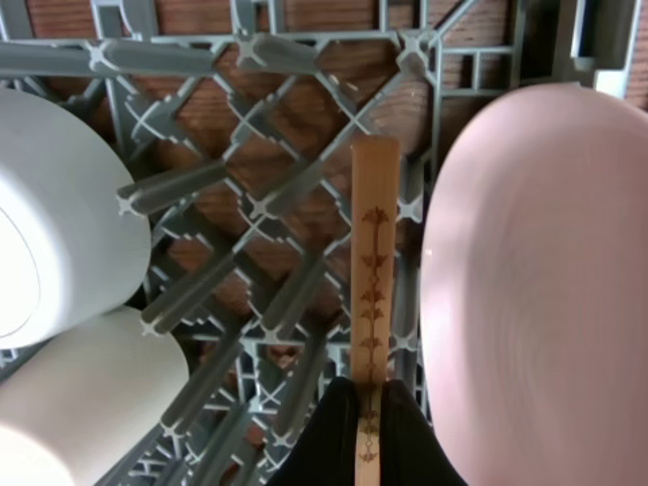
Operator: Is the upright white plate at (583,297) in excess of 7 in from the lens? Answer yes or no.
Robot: no
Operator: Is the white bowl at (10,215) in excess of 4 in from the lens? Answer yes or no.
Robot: yes
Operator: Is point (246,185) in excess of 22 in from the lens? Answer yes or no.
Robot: no
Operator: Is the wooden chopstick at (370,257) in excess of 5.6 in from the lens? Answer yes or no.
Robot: no
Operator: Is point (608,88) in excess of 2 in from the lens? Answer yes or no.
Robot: yes
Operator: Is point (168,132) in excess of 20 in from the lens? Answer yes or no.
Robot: no
